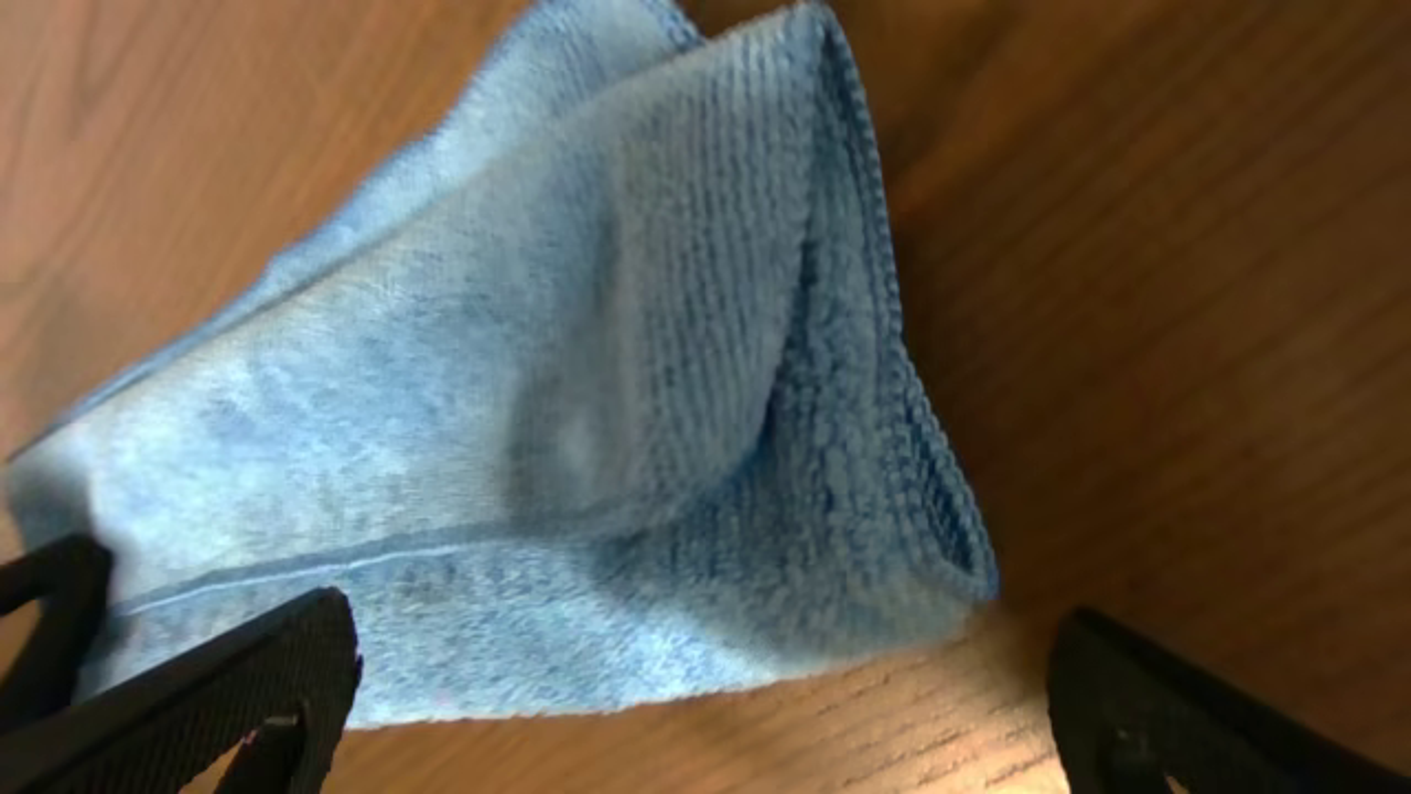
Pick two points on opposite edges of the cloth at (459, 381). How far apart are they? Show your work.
Real size ≈ 12.4 cm
Opposite edges: (397, 156), (551, 710)
Apparent size = √((551 − 397)² + (710 − 156)²) = 575 px
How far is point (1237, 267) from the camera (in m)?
0.09
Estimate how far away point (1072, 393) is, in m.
0.10
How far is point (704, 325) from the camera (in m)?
0.11
